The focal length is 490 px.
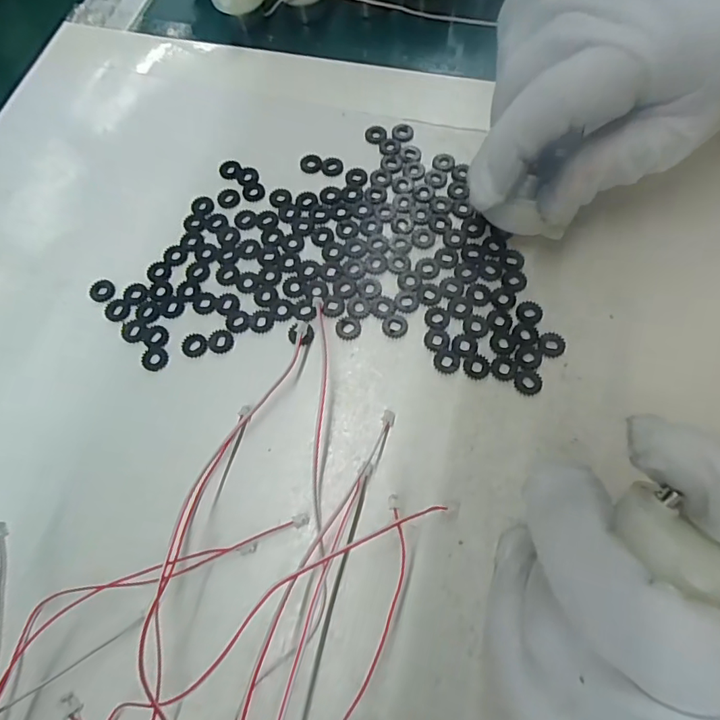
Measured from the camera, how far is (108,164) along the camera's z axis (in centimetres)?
25.0

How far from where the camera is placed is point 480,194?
0.200 metres

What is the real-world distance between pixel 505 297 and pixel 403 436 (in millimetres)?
75

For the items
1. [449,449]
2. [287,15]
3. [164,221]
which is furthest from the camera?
[287,15]

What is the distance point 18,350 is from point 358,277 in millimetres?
149

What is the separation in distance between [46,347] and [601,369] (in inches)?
9.15

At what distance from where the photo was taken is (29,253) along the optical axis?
23.2 cm

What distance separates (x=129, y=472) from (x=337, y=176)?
16.3cm

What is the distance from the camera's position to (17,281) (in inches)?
8.90

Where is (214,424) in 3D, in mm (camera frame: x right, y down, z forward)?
(-58, 26, 195)

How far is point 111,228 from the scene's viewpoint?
0.236 m

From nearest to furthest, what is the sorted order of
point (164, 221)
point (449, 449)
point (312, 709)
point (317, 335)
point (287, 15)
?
1. point (312, 709)
2. point (449, 449)
3. point (317, 335)
4. point (164, 221)
5. point (287, 15)

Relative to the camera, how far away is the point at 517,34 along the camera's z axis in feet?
0.624

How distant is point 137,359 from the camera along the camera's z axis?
20.8 cm

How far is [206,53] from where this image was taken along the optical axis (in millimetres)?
273

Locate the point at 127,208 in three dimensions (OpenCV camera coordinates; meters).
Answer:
(-0.114, -0.074, 0.240)

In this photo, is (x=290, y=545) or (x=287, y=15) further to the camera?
(x=287, y=15)

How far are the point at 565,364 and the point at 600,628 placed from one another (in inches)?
4.24

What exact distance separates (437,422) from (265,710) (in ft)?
0.375

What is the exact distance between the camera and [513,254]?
8.60 inches

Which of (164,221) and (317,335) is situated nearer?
(317,335)

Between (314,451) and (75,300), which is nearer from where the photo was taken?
(314,451)

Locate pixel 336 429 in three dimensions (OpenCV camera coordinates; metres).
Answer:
(-0.009, 0.028, 0.195)
